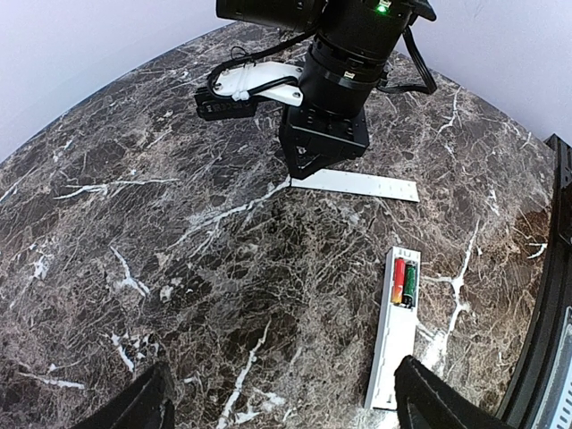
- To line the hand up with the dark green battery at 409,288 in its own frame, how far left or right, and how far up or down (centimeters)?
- Go 11.4 cm to the right and 7.5 cm down.
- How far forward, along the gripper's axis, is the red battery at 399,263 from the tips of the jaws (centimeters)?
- 16.4 cm ahead.
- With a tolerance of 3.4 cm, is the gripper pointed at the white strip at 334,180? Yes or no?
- No.
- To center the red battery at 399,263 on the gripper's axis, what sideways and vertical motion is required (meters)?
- To line the gripper up with the red battery at 399,263 in its own frame, it should move 0.109 m to the right and 0.061 m down.
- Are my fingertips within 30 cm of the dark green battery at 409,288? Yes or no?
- Yes.
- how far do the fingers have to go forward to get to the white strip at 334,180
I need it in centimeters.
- 26.5 cm from the fingertips.
